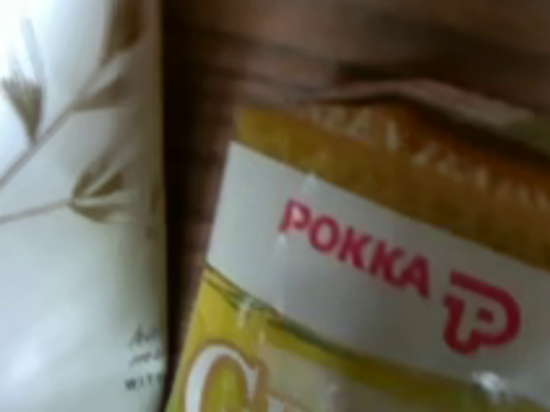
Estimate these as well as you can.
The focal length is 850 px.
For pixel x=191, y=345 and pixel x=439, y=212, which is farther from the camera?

pixel x=191, y=345

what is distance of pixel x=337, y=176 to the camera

0.100 m

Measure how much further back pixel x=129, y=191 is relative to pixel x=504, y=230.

0.029 m

